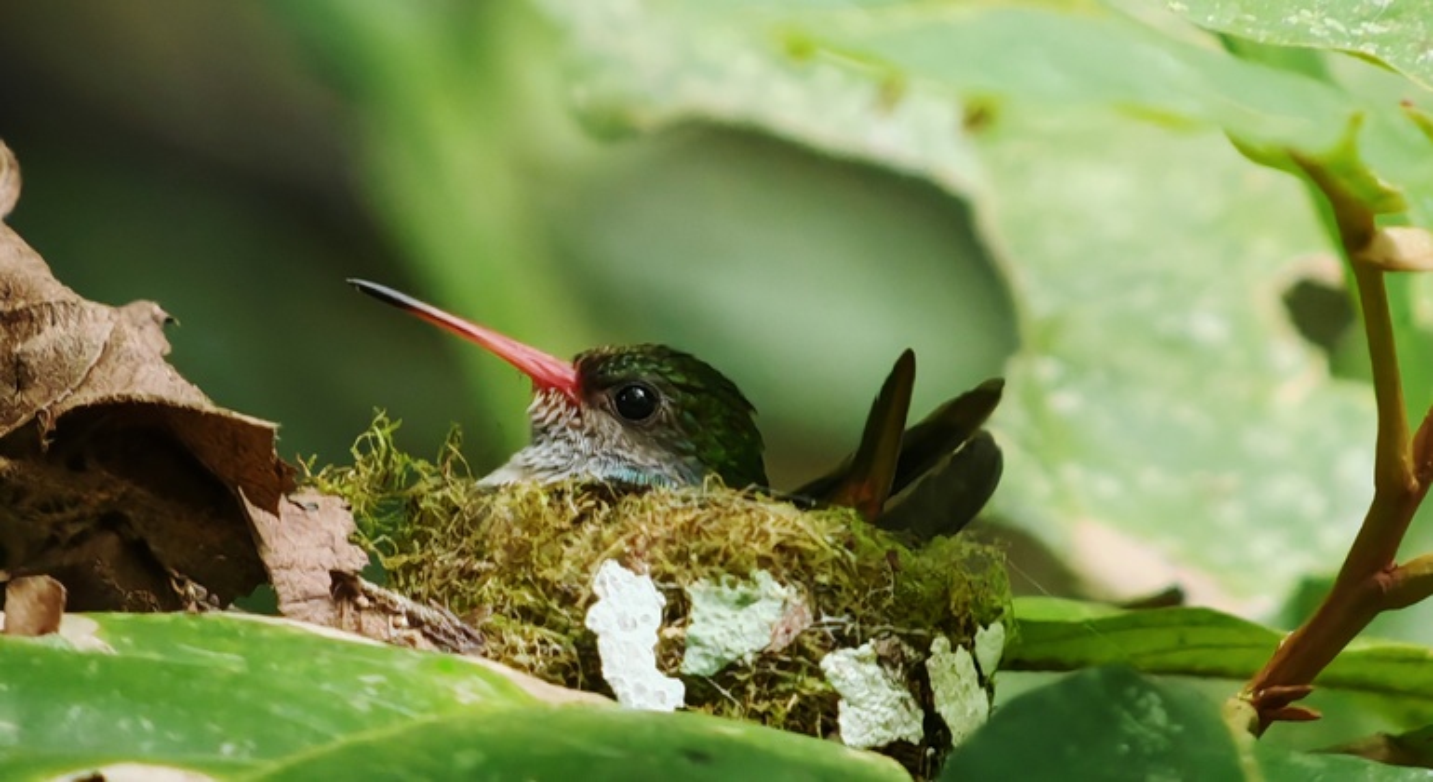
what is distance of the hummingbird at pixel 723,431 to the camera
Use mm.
187mm
